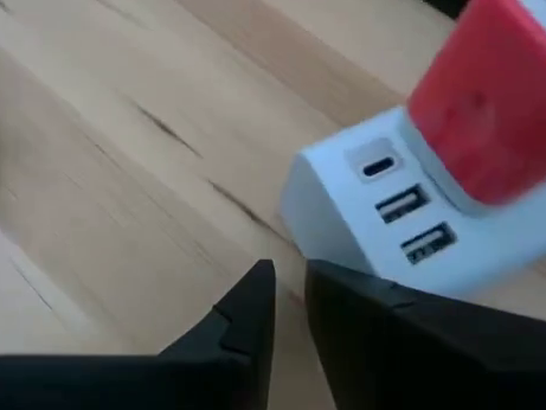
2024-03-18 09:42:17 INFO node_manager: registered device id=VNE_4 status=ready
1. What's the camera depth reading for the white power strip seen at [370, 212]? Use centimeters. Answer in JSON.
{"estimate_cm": 8.7}
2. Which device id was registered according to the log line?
The registered device id is VNE_4.
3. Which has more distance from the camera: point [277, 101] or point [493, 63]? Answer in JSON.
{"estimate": "point [277, 101]"}
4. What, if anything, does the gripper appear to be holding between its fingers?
The gripper doesn't appear to be holding anything between its fingers.
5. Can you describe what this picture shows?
A dark two-fingered gripper hovers over a light wooden surface beside a white block with USB ports and a red object attached on top.
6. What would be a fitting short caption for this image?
Gripper near a white USB power strip
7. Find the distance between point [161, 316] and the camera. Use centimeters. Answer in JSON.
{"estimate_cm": 11.1}
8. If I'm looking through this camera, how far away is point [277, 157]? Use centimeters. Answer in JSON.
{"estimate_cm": 13.8}
